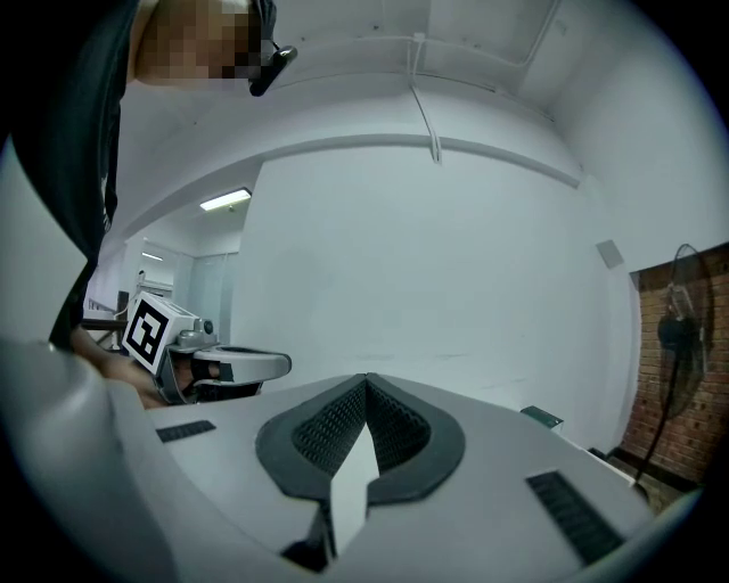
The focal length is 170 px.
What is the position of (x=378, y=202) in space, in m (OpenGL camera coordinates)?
(0.059, 0.411, -0.754)

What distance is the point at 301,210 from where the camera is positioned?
2.560 ft

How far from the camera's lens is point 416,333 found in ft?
2.156

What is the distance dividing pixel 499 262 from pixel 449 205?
356mm

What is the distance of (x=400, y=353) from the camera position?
650 mm

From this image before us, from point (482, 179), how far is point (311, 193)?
926 mm

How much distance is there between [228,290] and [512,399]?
4190 mm

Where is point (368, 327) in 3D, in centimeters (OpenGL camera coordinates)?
(0.9, -15.1, -67.6)

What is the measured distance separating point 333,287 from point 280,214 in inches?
19.15

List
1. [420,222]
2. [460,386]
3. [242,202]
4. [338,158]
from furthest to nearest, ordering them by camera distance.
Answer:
1. [242,202]
2. [338,158]
3. [420,222]
4. [460,386]

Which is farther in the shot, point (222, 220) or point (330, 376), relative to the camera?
point (222, 220)

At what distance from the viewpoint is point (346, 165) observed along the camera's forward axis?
803 mm

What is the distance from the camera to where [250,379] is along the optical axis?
0.479ft

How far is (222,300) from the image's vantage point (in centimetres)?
290.8

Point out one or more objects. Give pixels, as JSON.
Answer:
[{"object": "brick wall", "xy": [684, 433]}]

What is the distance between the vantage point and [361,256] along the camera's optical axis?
720 millimetres

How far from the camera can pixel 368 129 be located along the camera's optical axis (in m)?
0.770

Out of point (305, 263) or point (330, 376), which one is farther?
point (305, 263)
